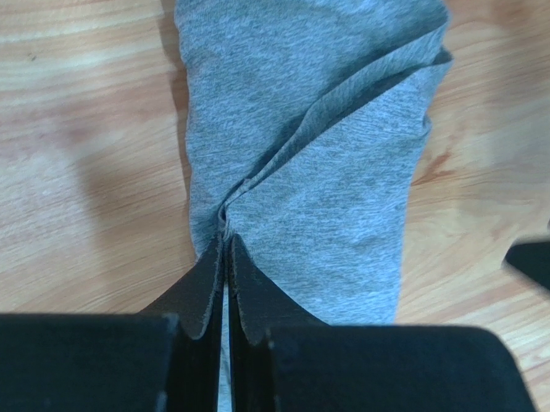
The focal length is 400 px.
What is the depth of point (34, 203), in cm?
14.0
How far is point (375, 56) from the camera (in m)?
0.15
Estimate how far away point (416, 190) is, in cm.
18.0
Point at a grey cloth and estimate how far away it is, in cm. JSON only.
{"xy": [318, 59], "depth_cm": 14.7}
